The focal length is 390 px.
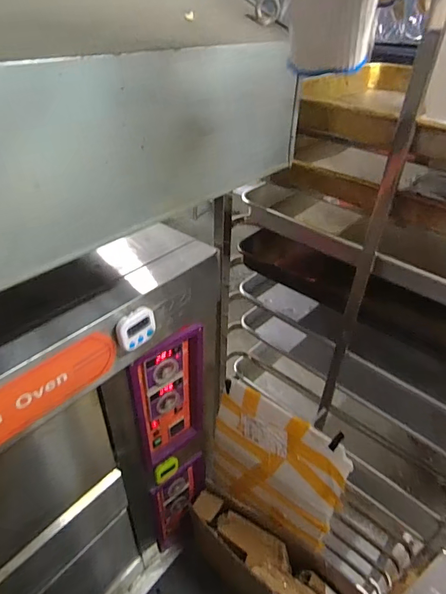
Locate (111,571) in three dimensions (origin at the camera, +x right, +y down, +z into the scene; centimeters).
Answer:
(-43.1, 106.0, 152.1)

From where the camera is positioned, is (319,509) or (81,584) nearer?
(319,509)

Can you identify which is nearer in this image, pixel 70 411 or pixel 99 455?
pixel 70 411

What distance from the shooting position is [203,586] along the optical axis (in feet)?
4.87

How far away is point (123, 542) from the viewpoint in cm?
156.5

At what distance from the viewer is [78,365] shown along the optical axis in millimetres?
594

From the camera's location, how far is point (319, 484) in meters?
0.93

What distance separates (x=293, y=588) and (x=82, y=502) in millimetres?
635

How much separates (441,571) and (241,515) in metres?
0.94

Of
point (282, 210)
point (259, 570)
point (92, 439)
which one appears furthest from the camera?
point (92, 439)

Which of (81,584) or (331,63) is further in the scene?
(81,584)

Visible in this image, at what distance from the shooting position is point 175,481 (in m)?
1.20

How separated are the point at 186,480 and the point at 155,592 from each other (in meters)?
0.62

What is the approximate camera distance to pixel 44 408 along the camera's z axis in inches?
23.39

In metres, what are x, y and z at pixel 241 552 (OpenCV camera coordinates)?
(0.056, 0.759, 1.170)

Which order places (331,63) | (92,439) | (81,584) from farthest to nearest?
(81,584), (92,439), (331,63)

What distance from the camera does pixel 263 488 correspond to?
1.11m

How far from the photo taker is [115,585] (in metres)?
1.33

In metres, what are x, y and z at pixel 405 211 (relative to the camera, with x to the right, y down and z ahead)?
(0.259, -0.122, 0.560)

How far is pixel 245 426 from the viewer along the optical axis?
101.2cm

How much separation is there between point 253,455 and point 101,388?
497 millimetres

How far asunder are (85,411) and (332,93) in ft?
3.64

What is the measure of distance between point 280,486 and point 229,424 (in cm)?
21.0
